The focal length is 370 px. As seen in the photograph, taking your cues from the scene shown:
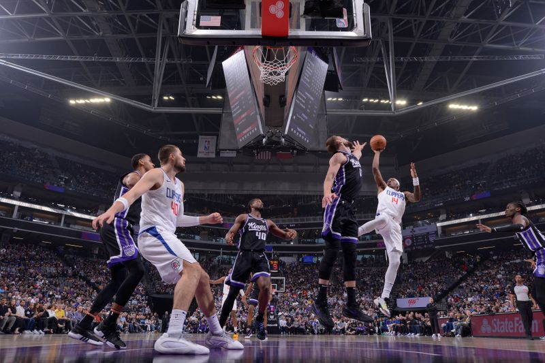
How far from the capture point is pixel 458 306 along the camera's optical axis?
74.7 ft

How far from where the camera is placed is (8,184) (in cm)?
2995

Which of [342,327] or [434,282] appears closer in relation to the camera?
[342,327]

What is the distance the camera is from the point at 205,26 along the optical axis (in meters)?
6.04

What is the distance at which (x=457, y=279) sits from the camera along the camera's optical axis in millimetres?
28344

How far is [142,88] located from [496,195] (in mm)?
28549

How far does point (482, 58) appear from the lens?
20.2 meters

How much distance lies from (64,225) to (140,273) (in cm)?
3009

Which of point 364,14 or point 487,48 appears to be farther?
point 487,48

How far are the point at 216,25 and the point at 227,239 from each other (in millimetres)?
3482

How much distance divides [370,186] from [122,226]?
97.2 ft

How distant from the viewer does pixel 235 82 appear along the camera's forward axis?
13211 millimetres

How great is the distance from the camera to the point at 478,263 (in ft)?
98.6

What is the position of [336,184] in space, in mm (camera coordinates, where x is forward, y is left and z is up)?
(5066, -870, -37)

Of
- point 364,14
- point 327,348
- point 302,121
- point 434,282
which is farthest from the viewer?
point 434,282

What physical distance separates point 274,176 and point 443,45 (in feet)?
56.5

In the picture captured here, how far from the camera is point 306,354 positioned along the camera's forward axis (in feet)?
11.6

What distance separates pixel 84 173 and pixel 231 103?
25.6 metres

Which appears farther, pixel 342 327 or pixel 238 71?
pixel 342 327

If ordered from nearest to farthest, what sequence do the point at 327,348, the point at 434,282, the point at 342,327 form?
the point at 327,348 < the point at 342,327 < the point at 434,282

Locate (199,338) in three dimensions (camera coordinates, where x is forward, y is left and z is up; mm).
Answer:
(7711, 1508, -3256)

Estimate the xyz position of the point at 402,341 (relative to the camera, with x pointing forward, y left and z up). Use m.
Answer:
(6.91, -2.42, -2.98)

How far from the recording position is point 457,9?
1748cm
